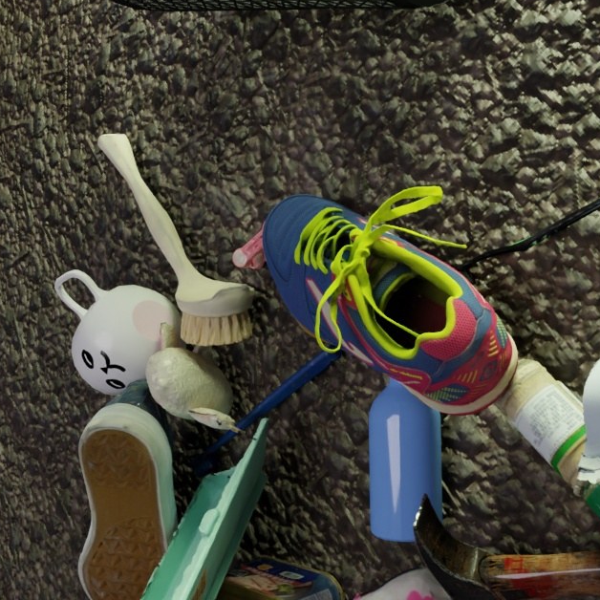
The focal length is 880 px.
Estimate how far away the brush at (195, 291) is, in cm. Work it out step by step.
Edge pixels: (125, 134), (217, 345)
Actual size parallel to the image plane ≈ 19.6 cm
Size in the image = √((217 - 125)² + (345 - 134)²) = 230 px
Depth = focal length × actual size / size in the image = 880 × 19.6 / 230 = 75.0 cm
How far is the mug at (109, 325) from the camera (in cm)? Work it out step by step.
Edge pixels: (54, 282), (178, 335)
Actual size parallel to the image plane ≈ 11.3 cm
Size in the image = √((178 - 54)² + (335 - 282)²) = 135 px
Depth = focal length × actual size / size in the image = 880 × 11.3 / 135 = 73.7 cm
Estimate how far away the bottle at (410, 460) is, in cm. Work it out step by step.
Edge pixels: (396, 380), (399, 542)
Actual size parallel to the image plane ≈ 10.8 cm
Size in the image = √((399 - 396)² + (542 - 380)²) = 162 px
Depth = focal length × actual size / size in the image = 880 × 10.8 / 162 = 58.7 cm
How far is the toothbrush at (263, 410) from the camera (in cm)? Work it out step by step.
Edge pixels: (194, 472), (330, 352)
Actual size parallel to the image plane ≈ 14.2 cm
Size in the image = √((330 - 194)² + (472 - 352)²) = 181 px
Depth = focal length × actual size / size in the image = 880 × 14.2 / 181 = 69.0 cm
